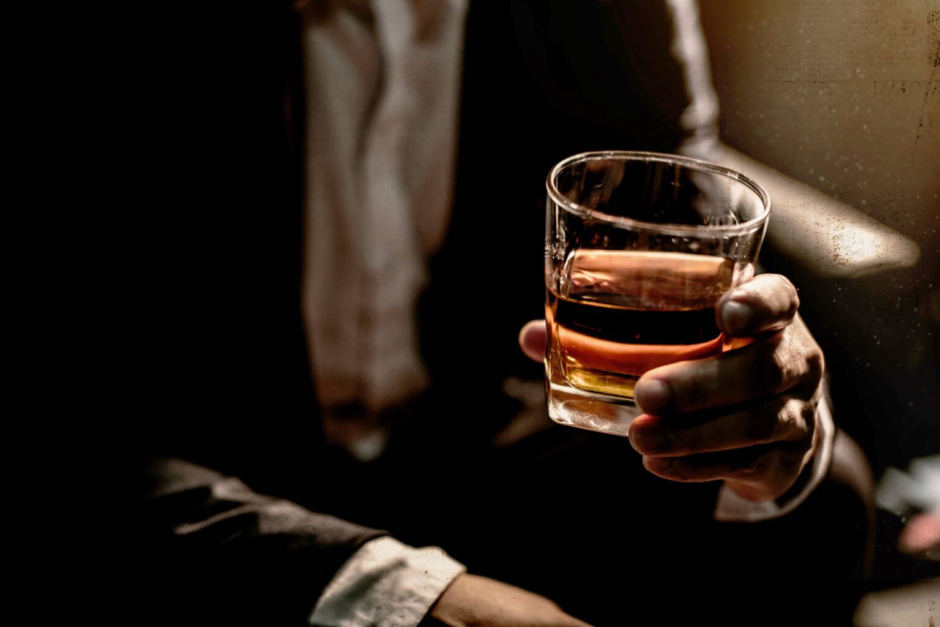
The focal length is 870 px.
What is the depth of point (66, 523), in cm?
45.9
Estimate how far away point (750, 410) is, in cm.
33.0
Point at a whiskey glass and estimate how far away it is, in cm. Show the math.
Position in the image: (638, 272)
Edge pixels: (565, 422), (694, 160)
Size in pixels = √((694 − 565)² + (422 − 160)²) = 292 px
Actual size ≈ 10.7 cm
Depth = focal length × actual size / size in pixels = 870 × 10.7 / 292 = 31.9 cm
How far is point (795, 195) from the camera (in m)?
0.453
